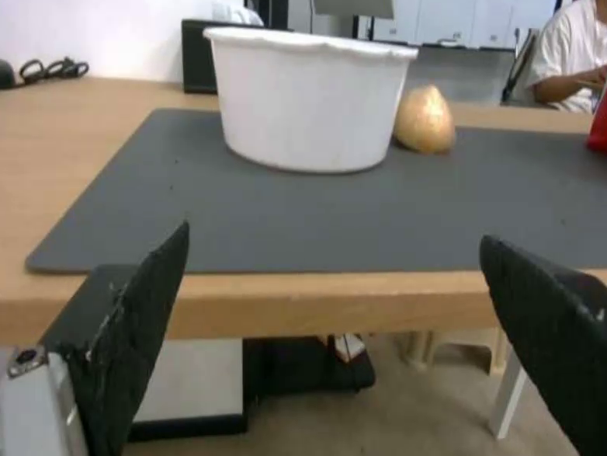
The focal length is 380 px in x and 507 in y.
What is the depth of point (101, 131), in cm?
45.0
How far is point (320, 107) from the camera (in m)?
0.346
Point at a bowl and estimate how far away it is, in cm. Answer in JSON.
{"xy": [310, 102], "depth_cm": 34.3}
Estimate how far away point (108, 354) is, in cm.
8.4
